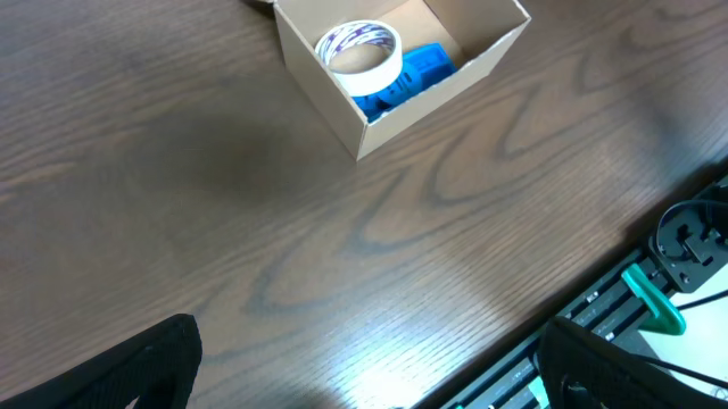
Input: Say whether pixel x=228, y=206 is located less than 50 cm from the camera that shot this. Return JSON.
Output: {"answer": true}
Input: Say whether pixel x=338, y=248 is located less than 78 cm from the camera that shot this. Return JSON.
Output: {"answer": true}
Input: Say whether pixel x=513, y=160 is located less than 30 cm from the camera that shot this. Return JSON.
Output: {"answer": false}
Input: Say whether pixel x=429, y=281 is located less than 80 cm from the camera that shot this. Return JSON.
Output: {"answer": true}
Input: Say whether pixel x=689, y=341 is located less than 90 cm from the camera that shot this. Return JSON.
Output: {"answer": true}
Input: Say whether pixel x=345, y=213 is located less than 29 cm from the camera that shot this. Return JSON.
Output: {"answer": false}
